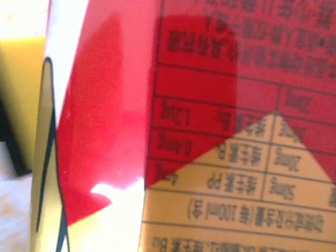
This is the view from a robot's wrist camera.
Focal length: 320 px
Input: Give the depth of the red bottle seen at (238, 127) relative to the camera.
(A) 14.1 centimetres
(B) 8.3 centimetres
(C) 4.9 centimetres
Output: C
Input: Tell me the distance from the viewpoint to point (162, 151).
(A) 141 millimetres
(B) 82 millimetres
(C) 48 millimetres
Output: C
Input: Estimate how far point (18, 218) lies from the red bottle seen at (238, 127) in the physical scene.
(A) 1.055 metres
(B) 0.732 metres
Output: B
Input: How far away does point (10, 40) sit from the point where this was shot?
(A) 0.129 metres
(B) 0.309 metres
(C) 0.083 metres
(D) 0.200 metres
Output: A
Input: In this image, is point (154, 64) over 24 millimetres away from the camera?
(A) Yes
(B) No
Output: A
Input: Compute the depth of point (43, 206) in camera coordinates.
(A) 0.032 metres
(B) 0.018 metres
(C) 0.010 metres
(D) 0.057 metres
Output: D
